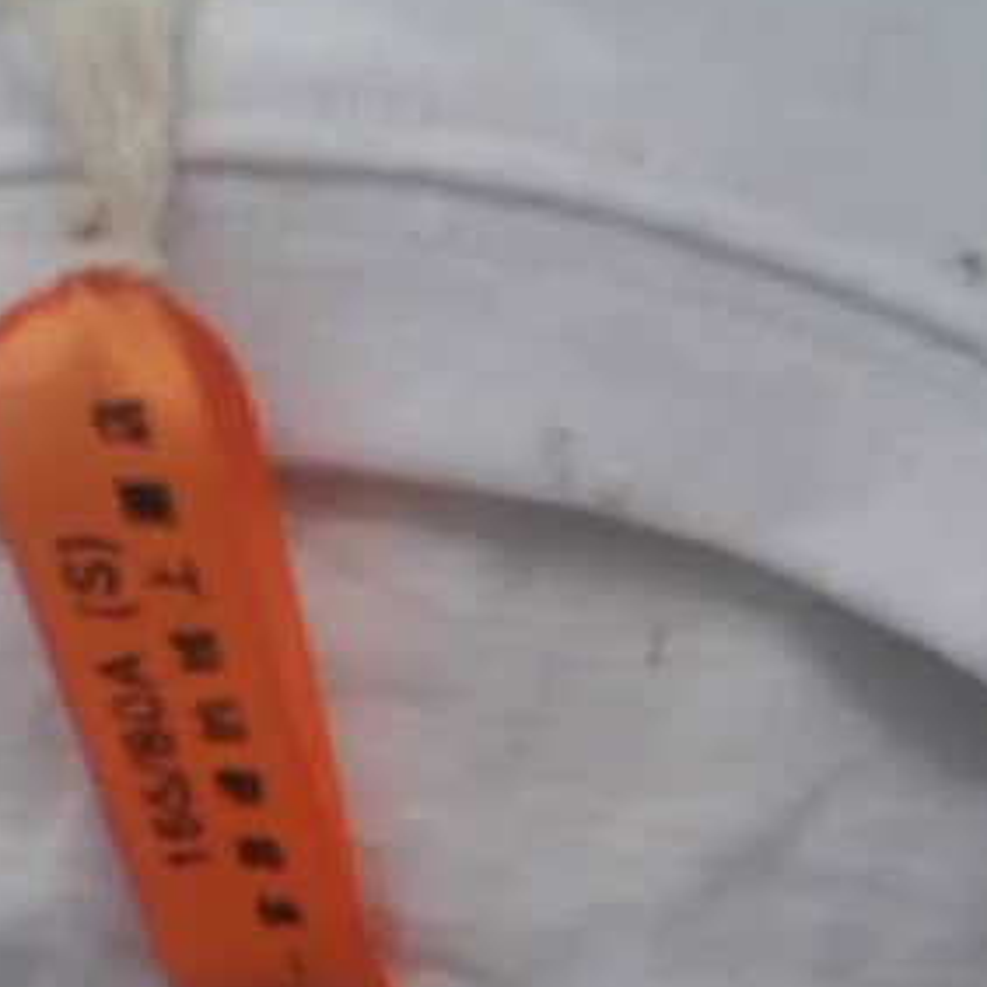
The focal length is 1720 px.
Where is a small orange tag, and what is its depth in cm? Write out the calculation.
Pixel: (127, 474)
Opposite edges: (62, 681), (303, 621)
Apparent span = √((303 − 62)² + (681 − 621)²) = 248 px
Physical span ≈ 1.3 cm
Depth = focal length × physical span ÷ apparent span = 1720 × 1.3 ÷ 248 = 9.0 cm
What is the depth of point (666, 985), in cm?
11.0
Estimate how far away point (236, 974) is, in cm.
10.6
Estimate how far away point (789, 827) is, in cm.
10.7
